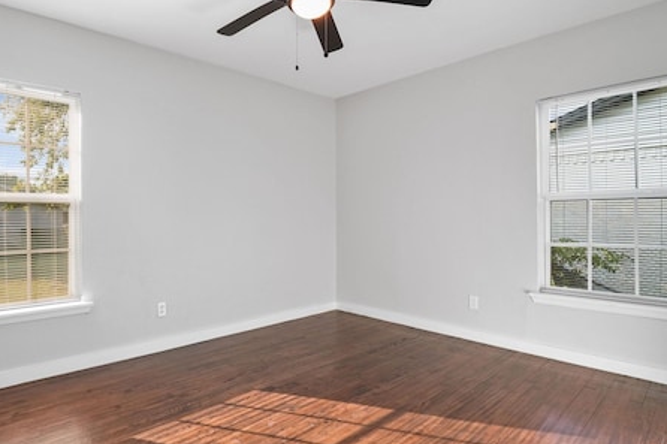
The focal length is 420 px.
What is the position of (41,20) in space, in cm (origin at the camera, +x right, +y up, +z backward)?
(-219, 151, -295)

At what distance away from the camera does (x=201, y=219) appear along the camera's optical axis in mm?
3968

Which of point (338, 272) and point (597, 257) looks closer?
point (597, 257)

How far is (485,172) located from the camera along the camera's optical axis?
4.09m

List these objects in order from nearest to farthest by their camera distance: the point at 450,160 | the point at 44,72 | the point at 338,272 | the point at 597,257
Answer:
the point at 44,72, the point at 597,257, the point at 450,160, the point at 338,272

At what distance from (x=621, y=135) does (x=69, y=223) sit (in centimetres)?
435

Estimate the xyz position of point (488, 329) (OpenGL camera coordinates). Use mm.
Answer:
(1418, -1000, -4074)

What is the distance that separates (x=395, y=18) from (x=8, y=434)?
3667 mm

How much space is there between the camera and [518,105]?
3877mm

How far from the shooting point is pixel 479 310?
4.14m

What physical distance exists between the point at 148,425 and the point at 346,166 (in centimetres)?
368

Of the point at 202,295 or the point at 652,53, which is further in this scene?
the point at 202,295

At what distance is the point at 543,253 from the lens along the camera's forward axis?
149 inches

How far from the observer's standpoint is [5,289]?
9.31 ft

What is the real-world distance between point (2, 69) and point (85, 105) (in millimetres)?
573

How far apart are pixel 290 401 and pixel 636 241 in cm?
281

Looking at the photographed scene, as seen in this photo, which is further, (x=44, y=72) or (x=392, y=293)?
(x=392, y=293)

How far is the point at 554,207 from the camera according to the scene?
3769 mm

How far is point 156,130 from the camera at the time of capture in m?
3.61

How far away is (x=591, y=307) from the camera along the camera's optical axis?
3498 millimetres

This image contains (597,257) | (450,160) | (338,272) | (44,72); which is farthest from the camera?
(338,272)

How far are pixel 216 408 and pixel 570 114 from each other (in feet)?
11.7

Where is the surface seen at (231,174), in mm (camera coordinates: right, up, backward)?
(-1059, 490, -4217)
